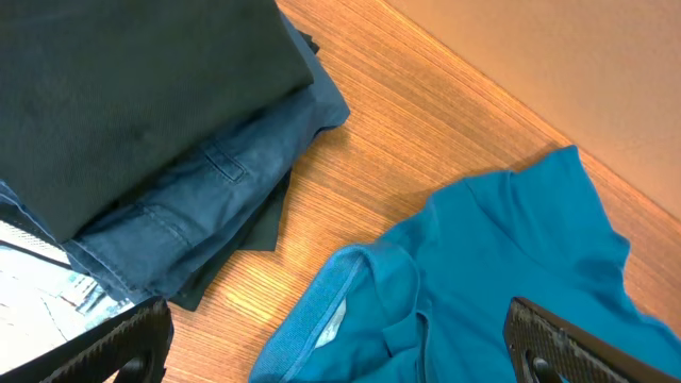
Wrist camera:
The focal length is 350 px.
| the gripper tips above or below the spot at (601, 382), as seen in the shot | Above. |
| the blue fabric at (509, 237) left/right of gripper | Right. |
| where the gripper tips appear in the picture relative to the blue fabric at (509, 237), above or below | Below. |
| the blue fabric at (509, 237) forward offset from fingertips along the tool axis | 10.6 inches. |
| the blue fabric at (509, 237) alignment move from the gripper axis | 7.7 inches right, 6.0 inches down. |
